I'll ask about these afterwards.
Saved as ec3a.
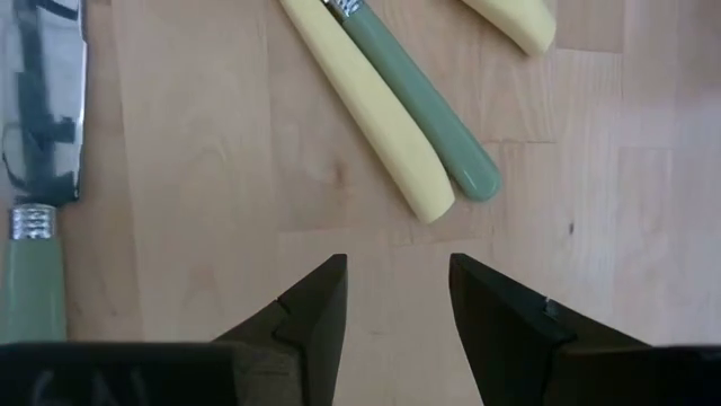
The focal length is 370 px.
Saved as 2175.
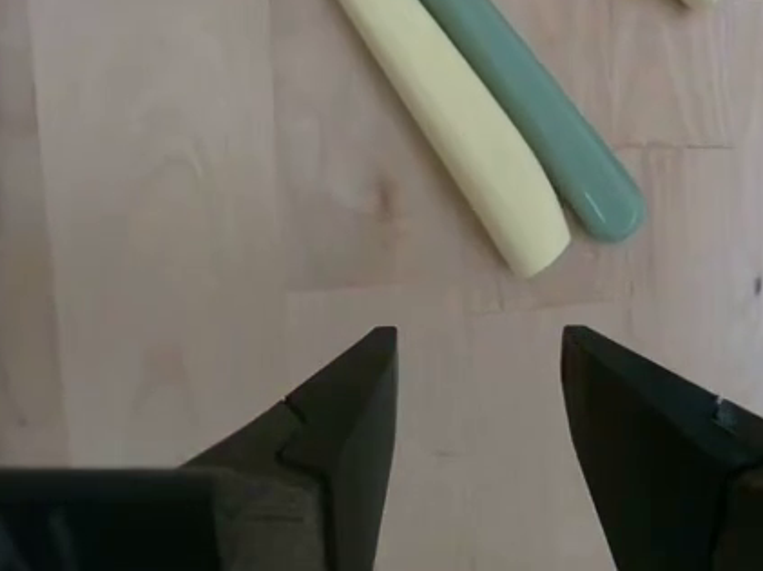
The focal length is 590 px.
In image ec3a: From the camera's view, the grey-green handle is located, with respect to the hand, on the right.
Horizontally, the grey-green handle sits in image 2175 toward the right.
